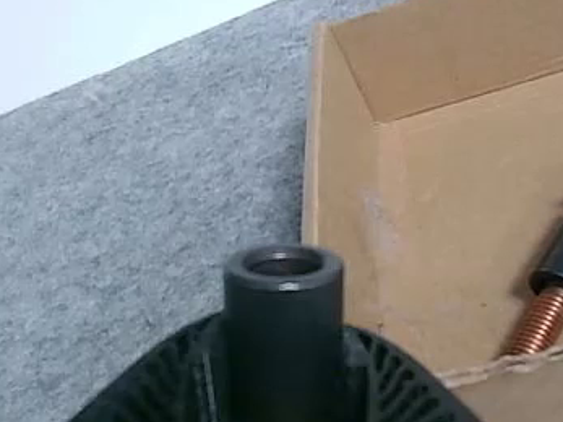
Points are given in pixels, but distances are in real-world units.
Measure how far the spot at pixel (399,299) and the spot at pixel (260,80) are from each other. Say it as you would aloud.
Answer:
One hundred sixty-eight millimetres
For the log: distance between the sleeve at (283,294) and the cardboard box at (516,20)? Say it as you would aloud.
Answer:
One hundred eighty-two millimetres
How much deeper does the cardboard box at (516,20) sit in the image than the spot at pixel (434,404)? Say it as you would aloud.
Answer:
One hundred fifty millimetres
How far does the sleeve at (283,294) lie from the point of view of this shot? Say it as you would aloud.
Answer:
One hundred twelve millimetres
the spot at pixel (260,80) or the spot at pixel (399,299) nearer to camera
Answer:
The spot at pixel (399,299)
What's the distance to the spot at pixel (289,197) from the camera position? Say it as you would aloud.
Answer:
Two hundred eighty-one millimetres
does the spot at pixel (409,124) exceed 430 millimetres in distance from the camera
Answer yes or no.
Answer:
No
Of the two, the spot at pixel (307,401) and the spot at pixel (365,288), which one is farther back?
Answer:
The spot at pixel (365,288)
